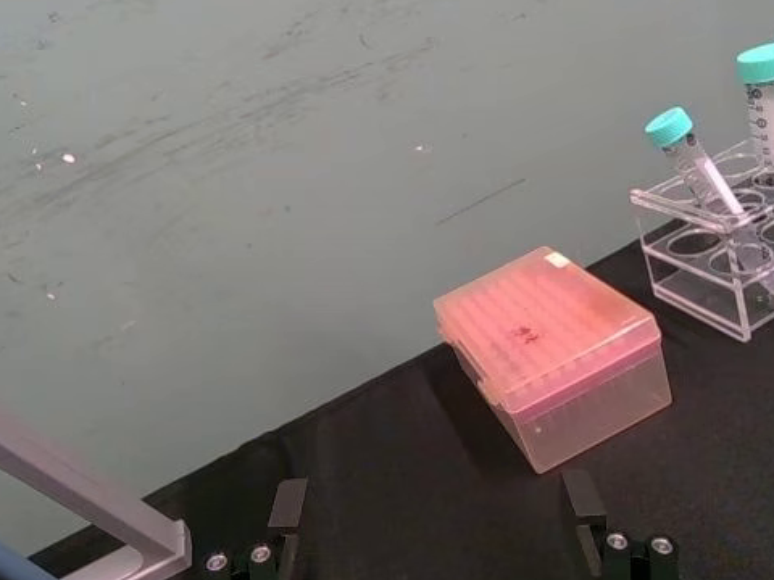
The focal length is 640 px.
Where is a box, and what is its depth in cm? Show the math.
Position in the image: (553, 377)
Opposite edges: (479, 393), (639, 306)
Span in pixels = √((639 - 479)² + (393 - 306)²) = 182 px
Real span ≈ 9.0 cm
Depth = focal length × real span / span in pixels = 640 × 9.0 / 182 = 31.6 cm
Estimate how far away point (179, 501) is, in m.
0.402
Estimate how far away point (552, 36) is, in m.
0.714
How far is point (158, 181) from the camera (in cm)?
63.5
